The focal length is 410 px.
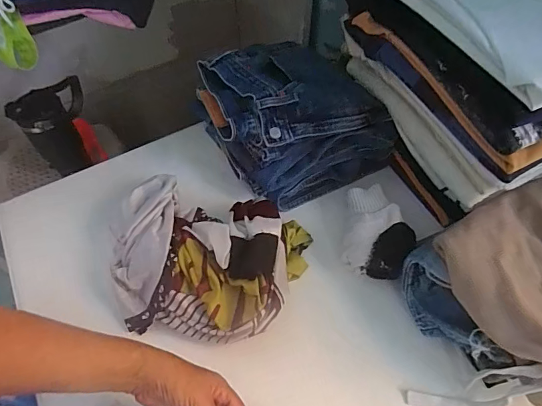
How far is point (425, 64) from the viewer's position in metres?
0.49

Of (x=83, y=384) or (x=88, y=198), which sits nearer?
(x=83, y=384)

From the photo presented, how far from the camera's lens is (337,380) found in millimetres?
525

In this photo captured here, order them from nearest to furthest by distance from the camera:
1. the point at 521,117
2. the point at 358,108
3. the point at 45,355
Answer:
the point at 45,355 → the point at 521,117 → the point at 358,108

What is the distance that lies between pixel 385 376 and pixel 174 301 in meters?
0.28

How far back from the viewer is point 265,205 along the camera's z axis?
0.56 m

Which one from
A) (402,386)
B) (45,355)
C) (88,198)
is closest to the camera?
(45,355)

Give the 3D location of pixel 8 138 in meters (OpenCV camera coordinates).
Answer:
(-0.644, -0.158, 0.987)

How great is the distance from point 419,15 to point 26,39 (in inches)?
20.94

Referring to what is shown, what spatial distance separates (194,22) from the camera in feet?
3.45

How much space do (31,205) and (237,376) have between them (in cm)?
43.8

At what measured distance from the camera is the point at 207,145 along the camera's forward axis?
71.4 cm

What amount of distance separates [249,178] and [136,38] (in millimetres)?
653

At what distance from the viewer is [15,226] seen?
0.64 meters

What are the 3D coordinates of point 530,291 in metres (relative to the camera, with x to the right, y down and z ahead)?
(0.282, 0.096, 0.445)

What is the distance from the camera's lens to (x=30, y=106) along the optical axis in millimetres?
779

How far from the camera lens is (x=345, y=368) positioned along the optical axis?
1.745ft

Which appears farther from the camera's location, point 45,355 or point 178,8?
point 178,8

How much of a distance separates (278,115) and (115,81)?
27.84 inches

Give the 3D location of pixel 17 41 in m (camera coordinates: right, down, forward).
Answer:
(-0.357, -0.227, 0.562)

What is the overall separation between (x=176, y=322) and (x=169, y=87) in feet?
2.70

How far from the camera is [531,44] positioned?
1.317 feet

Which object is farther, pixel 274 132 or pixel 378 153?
pixel 378 153
